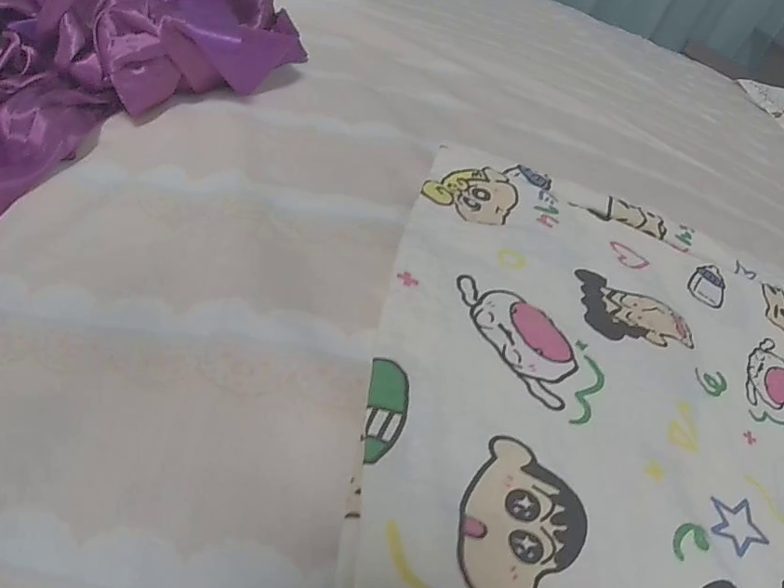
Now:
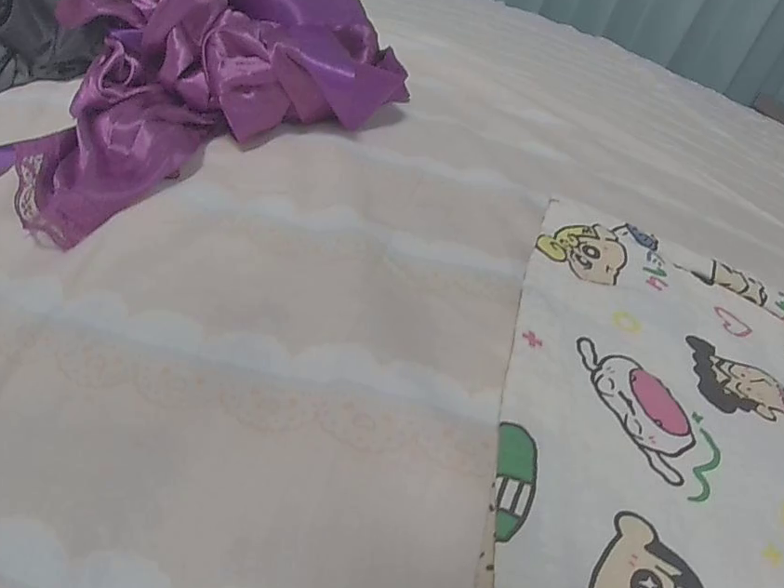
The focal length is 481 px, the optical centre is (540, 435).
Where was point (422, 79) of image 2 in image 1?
[322, 38]
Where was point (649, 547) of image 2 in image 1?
[526, 468]
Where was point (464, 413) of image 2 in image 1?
[340, 353]
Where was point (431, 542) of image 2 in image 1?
[305, 473]
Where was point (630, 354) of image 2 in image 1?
[512, 289]
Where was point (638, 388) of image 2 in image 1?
[519, 320]
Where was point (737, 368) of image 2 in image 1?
[629, 299]
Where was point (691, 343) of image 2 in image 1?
[580, 276]
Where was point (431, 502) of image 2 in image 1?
[306, 437]
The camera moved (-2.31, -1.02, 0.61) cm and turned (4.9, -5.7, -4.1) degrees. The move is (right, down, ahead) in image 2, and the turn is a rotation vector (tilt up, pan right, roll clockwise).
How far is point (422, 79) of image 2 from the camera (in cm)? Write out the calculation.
Same point in image 1: (322, 38)
Lens distortion: too large to triangulate
Depth by eye ≈ 31.5 cm
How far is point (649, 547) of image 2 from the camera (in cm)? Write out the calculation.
Same point in image 1: (526, 468)
Lens distortion: small
Corrected for the turn = (526, 468) rotated by (-4.9, 5.7, 4.1) degrees = (570, 510)
Parallax in x = 570 - 649 = -79 px
Pixels from centre = 570 - 540 = 30 px
Depth = (focal length · move right - pixels from centre · move ahead) / parallax = (481 · (-2.31) - 30 · 0.61) / (-79) = (-1111.11 - 18.3) / (-79) = -1129.41 / (-79) = 14.3 cm
